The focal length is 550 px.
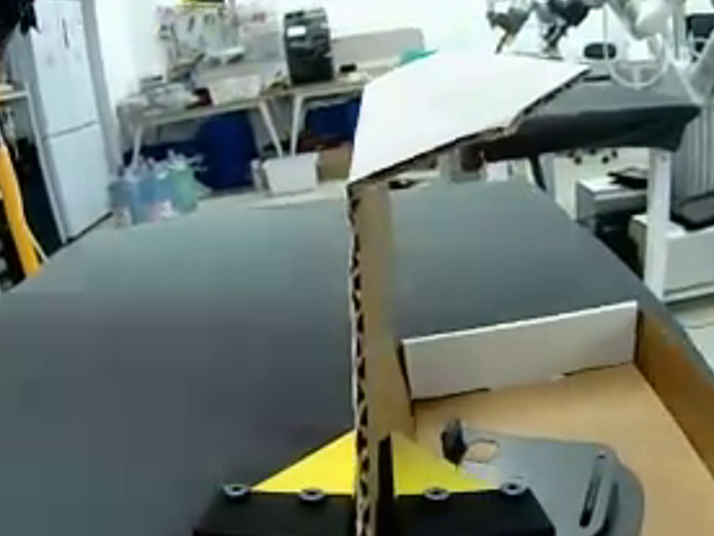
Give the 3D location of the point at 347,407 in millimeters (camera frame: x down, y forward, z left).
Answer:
(80, 307, 6)

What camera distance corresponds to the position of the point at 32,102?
3378mm

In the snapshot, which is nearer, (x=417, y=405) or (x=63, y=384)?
(x=417, y=405)

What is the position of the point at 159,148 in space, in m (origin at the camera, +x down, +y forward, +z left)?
(-1.022, 4.482, 1.736)

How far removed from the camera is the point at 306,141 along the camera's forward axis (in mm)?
4467

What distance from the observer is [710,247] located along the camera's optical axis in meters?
1.551

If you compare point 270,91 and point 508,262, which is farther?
point 270,91

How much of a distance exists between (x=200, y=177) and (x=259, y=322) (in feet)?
14.230

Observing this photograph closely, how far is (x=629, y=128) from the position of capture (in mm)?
1257

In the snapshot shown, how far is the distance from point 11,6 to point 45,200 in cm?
307.4

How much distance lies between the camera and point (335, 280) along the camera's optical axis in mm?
478

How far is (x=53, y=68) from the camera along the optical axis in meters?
3.556

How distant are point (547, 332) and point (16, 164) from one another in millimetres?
4025

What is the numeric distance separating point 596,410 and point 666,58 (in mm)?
2019

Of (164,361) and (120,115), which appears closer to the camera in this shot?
(164,361)

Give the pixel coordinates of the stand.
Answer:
[554,498]

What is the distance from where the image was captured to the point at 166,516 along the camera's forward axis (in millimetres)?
239

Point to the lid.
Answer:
[373, 332]

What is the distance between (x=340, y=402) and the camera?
0.314m
